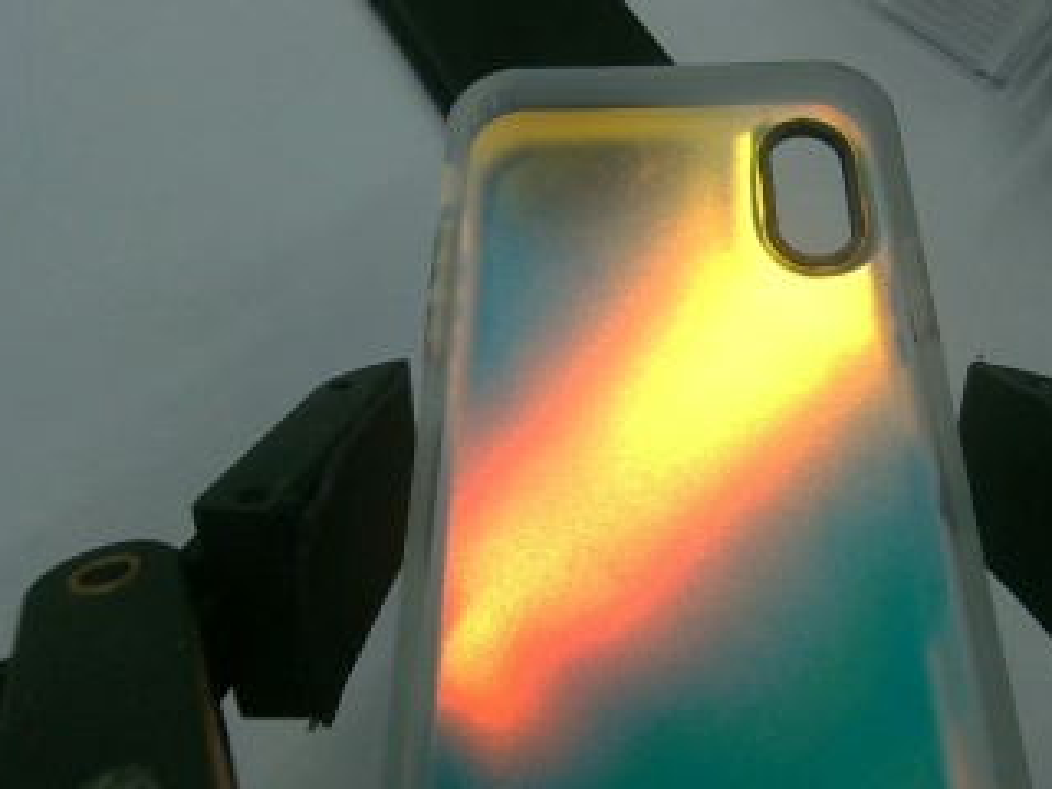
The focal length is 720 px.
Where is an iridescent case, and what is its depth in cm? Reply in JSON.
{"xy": [695, 616], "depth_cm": 7.8}
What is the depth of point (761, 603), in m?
0.079
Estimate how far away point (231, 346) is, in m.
0.167
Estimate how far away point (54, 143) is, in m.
0.182
